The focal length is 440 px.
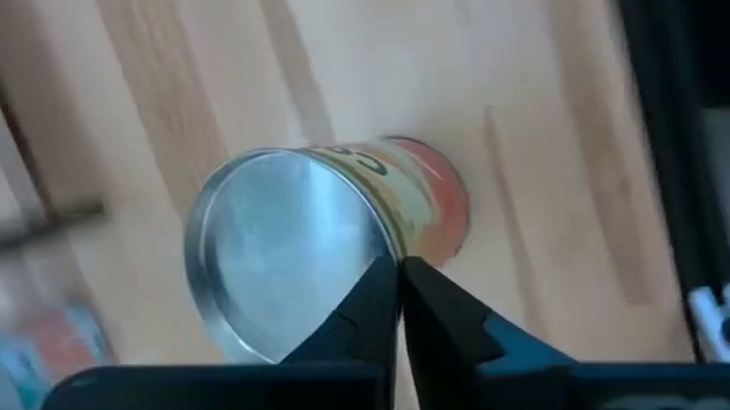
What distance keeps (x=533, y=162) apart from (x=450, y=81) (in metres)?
0.051

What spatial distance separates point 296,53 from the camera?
0.686 ft

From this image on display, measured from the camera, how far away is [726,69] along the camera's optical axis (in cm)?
16.7

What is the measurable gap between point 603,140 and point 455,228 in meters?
0.074

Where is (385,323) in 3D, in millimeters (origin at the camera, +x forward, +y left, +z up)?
(71, -3, -19)

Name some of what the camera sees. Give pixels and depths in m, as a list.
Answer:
- tilted corn can [325, 246]: 0.117 m

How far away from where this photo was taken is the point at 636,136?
181 millimetres

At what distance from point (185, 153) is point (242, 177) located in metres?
0.137

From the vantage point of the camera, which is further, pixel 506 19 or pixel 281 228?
pixel 506 19

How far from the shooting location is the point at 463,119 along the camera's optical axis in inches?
7.73

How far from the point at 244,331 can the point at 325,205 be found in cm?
4.5

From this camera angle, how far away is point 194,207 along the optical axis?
12.3 centimetres

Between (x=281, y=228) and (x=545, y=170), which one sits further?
(x=545, y=170)

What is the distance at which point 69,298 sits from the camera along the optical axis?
0.931 feet

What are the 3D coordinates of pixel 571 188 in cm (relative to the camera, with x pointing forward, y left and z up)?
(19.1, -9.0, 0.7)

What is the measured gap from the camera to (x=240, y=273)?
125mm

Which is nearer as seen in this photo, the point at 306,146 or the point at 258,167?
the point at 258,167

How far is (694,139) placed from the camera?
0.175 metres
